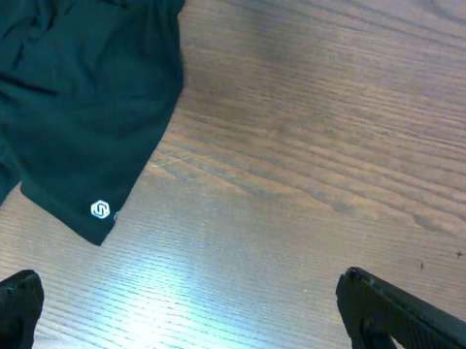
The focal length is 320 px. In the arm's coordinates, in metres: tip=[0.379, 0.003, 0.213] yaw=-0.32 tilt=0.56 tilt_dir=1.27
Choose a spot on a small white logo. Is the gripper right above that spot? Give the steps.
Small white logo: pixel (101, 209)
Going straight down, the gripper lands at: (192, 230)
Gap right in the picture ≈ -0.090 m
Gap up in the picture ≈ 0.020 m
Picture right, in the arm's axes = (cos(yaw), sin(yaw)) = (cos(-0.32), sin(-0.32)) = (0.949, -0.315)
Picture up, in the arm's axes = (-sin(yaw), cos(yaw)) = (0.315, 0.949)
Move = gap right × picture right + gap up × picture up = -0.090 × (0.949, -0.315) + 0.020 × (0.315, 0.949) = (-0.079, 0.047) m
Goal = tip + move = (0.379, 0.003) + (-0.079, 0.047) = (0.300, 0.050) m
Distance to move = √((-0.079)² + 0.047²) = 0.092 m
Lined up (within 0.02 m)? 0.092 ≥ 0.02, so no
